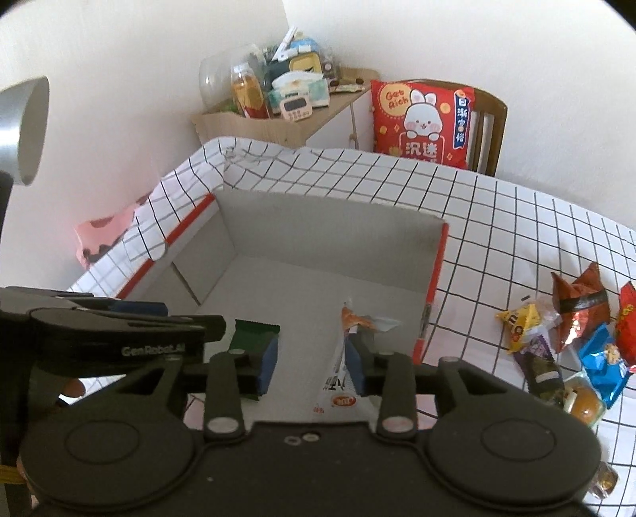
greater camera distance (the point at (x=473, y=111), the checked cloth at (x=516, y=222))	point at (x=473, y=111)
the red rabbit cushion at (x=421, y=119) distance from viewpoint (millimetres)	816
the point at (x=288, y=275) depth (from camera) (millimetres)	366
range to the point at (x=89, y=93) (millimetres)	416
